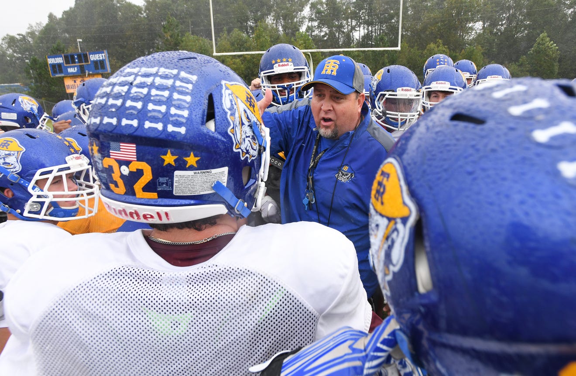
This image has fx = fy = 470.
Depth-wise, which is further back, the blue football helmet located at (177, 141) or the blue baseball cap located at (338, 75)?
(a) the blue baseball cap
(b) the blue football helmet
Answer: a
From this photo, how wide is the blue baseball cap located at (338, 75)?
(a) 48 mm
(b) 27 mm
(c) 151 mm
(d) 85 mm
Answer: c
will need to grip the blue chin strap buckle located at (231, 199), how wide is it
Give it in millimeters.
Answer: 17 mm
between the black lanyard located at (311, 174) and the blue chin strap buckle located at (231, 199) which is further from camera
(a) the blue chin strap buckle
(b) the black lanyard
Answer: b
